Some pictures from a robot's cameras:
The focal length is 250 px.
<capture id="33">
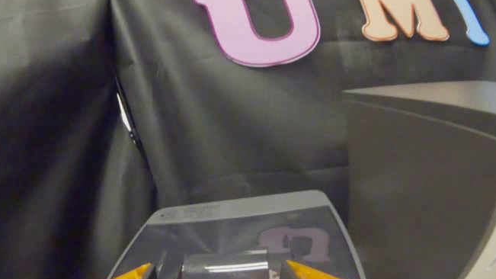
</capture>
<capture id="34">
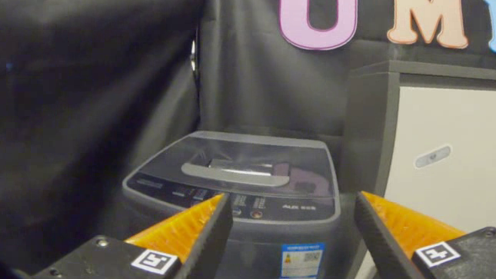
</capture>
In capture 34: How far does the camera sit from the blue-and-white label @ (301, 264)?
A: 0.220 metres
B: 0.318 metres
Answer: B: 0.318 metres
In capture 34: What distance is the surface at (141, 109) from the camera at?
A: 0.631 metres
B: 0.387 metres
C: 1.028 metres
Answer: A: 0.631 metres
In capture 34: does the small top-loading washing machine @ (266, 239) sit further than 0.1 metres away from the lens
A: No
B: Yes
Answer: B: Yes
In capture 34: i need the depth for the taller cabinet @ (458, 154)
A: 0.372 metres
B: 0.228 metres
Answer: B: 0.228 metres
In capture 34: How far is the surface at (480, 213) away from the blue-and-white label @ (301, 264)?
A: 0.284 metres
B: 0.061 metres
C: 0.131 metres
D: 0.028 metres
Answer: A: 0.284 metres
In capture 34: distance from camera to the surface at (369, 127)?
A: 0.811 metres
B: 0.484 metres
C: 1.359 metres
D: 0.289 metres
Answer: D: 0.289 metres
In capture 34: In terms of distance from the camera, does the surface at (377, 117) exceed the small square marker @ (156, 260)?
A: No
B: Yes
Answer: B: Yes
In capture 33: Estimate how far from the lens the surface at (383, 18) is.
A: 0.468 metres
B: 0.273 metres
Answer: A: 0.468 metres
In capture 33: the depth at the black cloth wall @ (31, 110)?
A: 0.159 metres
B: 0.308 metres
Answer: B: 0.308 metres
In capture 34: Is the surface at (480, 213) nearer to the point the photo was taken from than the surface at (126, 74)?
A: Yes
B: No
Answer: A: Yes
